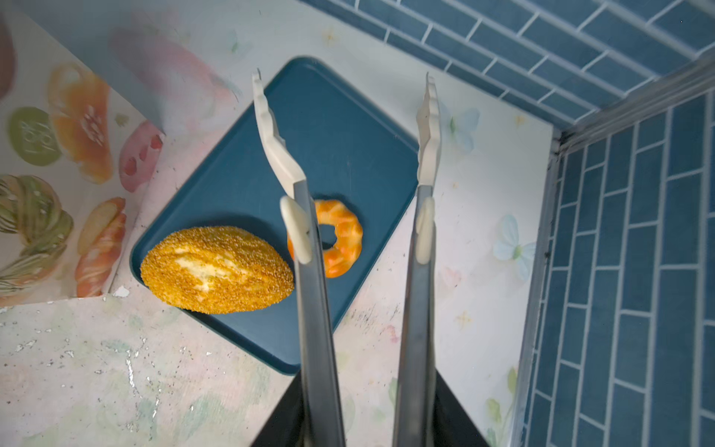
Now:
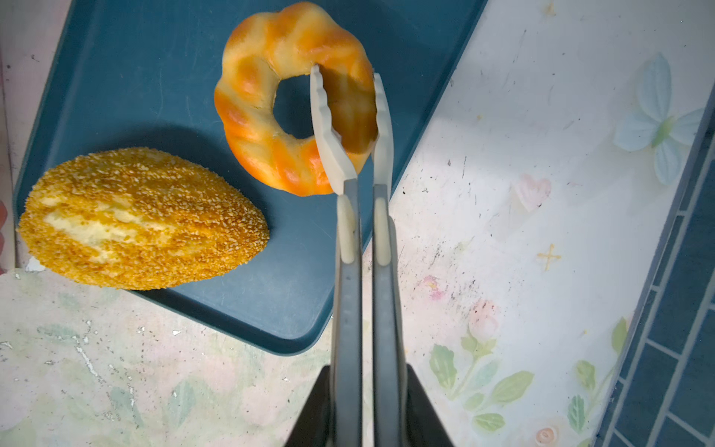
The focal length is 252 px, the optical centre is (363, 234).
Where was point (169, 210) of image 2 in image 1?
[251, 263]
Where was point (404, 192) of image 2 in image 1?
[377, 269]
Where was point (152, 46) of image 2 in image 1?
[248, 174]
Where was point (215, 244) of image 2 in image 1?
[268, 286]
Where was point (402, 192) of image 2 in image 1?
[376, 269]
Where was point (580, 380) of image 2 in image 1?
[491, 414]
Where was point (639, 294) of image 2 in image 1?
[519, 350]
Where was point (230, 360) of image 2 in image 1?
[243, 380]
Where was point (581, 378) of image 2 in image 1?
[491, 413]
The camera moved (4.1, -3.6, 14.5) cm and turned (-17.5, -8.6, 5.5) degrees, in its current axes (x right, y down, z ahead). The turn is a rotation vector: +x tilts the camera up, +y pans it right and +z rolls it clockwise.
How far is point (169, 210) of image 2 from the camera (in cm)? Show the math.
Same point in image 1: (251, 263)
Lens distortion: small
With the camera's turn undone = (251, 263) rotated by (17.5, 8.6, -5.5) degrees = (293, 194)
Shift in x = 293 − 169 = 124 px
Pixels from centre = 293 − 363 = -70 px
Depth = (focal length × move right − pixels from centre × move ahead) / shift = (252 × 4.1 − (-70) × 14.5) / 124 = (1033.2 − (-1015)) / 124 = 2048.2 / 124 = 16.5 cm
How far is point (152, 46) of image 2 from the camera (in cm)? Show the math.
Same point in image 1: (248, 174)
Lens distortion: small, but non-square pixels can throw off triangulation
Estimated depth ≈ 19.7 cm
